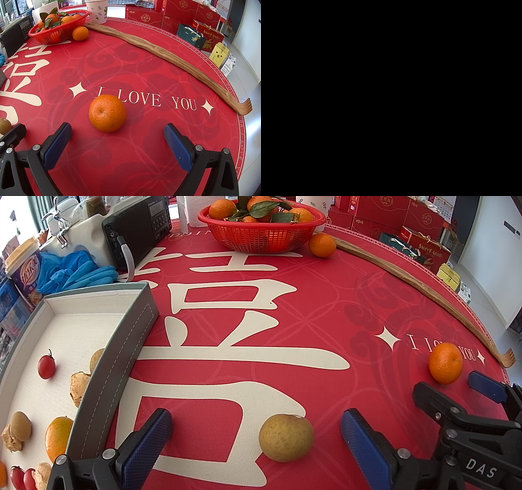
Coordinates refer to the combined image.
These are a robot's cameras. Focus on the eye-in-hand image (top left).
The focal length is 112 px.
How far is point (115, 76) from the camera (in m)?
0.15
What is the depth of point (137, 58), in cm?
18.1
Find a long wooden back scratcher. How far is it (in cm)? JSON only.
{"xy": [171, 58], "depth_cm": 17.2}
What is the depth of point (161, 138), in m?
0.10
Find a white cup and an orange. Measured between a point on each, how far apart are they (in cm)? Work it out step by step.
White cup: at (97, 10), depth ≈ 24.5 cm
Orange: at (107, 113), depth ≈ 9.0 cm
Offset in the image plane ≈ 24.4 cm
Depth offset = 24.5 − 9.0 = 15.5 cm
Total distance = √(offset in the image plane² + depth offset²) = √(24.4² + 15.5²) = 28.9 cm
